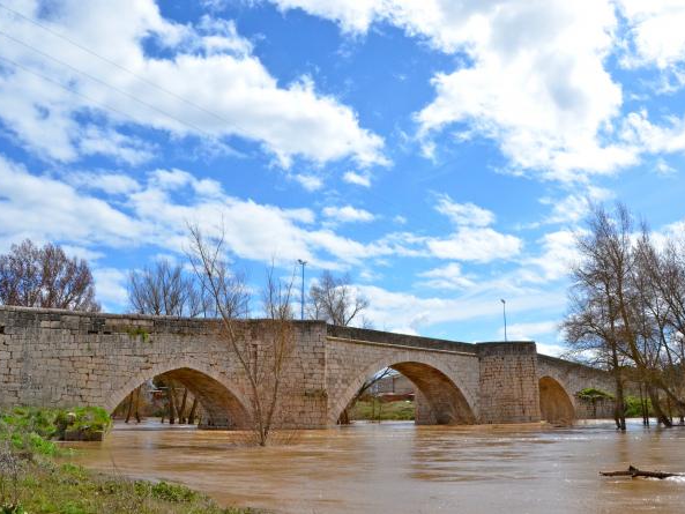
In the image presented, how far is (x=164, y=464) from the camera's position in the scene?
35.3ft

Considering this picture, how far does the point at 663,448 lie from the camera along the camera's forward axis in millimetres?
13173

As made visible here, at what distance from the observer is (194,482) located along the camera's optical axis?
824cm

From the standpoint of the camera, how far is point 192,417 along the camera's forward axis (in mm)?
36449

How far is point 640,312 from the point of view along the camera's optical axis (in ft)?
78.9

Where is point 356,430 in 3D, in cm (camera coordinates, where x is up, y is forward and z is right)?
(-665, 2634, 53)

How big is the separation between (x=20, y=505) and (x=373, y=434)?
712 inches

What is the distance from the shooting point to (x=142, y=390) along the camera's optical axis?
42.7 m

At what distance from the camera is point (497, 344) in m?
34.1

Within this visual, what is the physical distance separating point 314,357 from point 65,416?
9650 mm

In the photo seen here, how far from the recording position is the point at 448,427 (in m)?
28.9

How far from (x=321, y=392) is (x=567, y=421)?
15.5 m

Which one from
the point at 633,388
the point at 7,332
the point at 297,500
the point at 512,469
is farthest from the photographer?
the point at 633,388

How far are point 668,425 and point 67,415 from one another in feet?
68.3

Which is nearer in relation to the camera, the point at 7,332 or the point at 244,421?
the point at 7,332

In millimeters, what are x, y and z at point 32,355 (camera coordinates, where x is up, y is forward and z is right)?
(-2663, 18783, -8389)

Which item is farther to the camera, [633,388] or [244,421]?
[633,388]

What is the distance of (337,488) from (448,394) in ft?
87.0

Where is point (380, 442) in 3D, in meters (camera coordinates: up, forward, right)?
(-4.68, 17.25, 0.96)

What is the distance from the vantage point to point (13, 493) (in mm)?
5555

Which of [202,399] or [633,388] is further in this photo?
[633,388]

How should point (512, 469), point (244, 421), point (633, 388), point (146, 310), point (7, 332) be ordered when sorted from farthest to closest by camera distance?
point (146, 310)
point (633, 388)
point (244, 421)
point (7, 332)
point (512, 469)

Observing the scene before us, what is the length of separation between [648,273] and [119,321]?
18.1m
